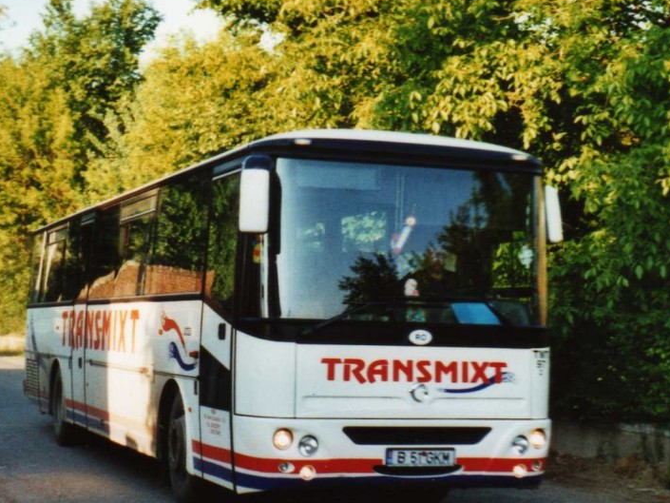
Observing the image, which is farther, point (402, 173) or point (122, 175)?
point (122, 175)

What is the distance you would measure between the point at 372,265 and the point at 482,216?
1066mm

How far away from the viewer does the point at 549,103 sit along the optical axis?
47.7 feet

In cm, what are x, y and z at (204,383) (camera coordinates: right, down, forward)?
(-103, 105, 936)

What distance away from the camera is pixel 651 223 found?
41.8ft

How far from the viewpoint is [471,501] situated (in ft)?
35.7

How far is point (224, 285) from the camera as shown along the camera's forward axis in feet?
29.5

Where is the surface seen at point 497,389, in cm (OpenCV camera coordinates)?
(122, 104, 884)

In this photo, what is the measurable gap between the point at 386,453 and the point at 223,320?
159 centimetres

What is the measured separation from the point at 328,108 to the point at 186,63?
51.2ft

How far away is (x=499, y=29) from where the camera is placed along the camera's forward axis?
13907mm

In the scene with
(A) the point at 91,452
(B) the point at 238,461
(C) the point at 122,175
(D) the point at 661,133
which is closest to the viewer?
(B) the point at 238,461

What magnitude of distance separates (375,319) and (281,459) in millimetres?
1207

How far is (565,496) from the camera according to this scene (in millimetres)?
11163

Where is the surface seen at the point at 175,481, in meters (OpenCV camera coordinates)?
(-1.41, 2.03, 10.40)

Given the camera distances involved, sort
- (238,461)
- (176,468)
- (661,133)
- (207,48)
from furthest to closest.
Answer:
(207,48)
(661,133)
(176,468)
(238,461)

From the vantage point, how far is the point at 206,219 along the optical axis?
9.91m

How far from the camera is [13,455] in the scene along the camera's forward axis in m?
14.1

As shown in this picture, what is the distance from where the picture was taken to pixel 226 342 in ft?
29.0

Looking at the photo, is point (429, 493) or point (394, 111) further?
point (394, 111)

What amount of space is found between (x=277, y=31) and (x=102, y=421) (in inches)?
308

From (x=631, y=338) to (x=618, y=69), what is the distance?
2.90 metres

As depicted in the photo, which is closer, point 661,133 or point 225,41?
point 661,133
